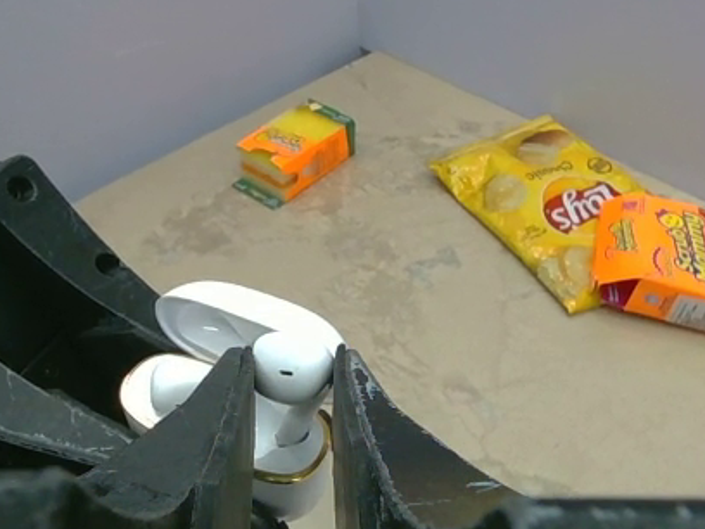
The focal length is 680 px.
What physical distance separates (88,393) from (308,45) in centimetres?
80.4

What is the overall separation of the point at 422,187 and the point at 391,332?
20.7cm

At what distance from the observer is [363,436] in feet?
0.311

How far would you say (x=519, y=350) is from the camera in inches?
22.98

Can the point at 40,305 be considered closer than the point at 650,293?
Yes

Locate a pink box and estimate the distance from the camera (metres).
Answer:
(692, 263), 0.579 metres

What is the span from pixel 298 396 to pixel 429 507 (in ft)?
0.278

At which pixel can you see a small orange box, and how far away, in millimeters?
(298, 151), 720 millimeters

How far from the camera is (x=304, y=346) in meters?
0.148

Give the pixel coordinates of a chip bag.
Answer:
(545, 203)

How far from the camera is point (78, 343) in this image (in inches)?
7.52

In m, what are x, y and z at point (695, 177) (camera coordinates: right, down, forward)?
(0.345, -0.088, 0.714)

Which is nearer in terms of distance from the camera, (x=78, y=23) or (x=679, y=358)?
(x=679, y=358)

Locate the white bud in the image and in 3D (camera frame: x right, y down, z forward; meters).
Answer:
(294,362), at (-0.013, 0.021, 0.146)

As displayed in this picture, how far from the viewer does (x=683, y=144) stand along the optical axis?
707 millimetres

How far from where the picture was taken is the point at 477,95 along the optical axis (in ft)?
2.865

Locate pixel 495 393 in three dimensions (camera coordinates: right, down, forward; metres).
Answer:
(0.113, 0.103, 0.553)

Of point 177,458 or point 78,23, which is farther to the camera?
point 78,23

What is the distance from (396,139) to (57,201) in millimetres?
649

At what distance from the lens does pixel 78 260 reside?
0.601 ft

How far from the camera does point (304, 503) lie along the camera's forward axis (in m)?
0.155
